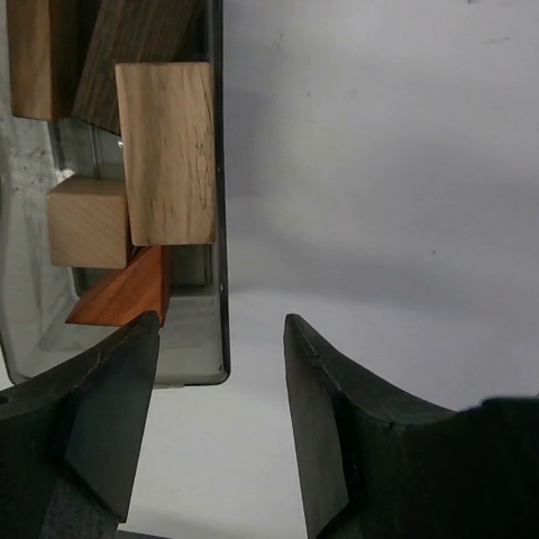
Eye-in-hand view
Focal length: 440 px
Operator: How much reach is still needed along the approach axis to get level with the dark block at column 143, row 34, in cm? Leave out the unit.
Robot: 6.8
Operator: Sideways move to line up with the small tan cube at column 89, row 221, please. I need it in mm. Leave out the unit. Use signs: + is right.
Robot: -50
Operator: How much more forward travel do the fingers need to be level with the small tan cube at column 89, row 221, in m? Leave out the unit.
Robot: 0.038
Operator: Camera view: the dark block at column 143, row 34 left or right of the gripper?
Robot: left
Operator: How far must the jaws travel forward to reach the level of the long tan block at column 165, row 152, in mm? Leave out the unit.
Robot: 39
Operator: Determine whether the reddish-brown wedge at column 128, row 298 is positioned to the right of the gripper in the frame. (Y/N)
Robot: N
